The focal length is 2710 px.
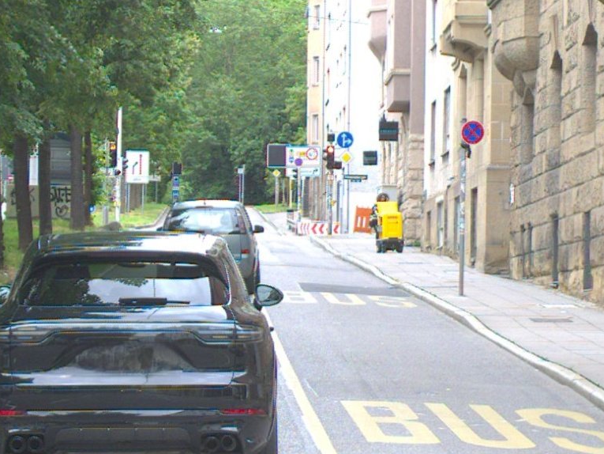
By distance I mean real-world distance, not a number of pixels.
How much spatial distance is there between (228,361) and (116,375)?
687 mm

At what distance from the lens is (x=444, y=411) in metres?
24.8

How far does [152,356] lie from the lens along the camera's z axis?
54.2ft

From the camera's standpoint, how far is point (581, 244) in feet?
159

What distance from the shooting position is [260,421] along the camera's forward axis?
1656 centimetres

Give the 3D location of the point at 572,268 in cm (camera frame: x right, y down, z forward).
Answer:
(487, 75, 4871)

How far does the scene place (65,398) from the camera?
16.4m

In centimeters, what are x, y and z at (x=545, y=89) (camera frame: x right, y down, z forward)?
(474, -265, 5286)

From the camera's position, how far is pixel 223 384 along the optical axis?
16.5m

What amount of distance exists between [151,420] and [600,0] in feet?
99.5

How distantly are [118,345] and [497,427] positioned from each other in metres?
7.91

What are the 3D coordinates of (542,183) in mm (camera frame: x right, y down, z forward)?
(4740, -844, 53317)

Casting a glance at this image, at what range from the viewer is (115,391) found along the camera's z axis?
1640 centimetres

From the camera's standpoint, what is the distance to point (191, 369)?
1623cm

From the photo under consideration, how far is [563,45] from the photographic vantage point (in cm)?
5037
